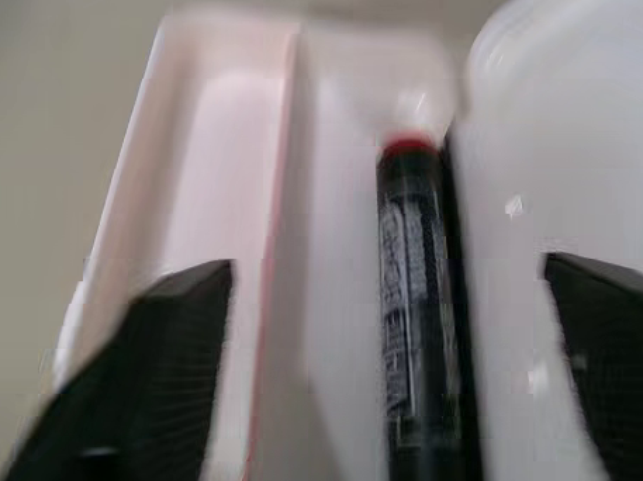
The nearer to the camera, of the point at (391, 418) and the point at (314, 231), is the point at (391, 418).
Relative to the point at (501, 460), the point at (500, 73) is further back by 3.5 centimetres.
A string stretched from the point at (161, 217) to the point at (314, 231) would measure 4.0 centimetres.
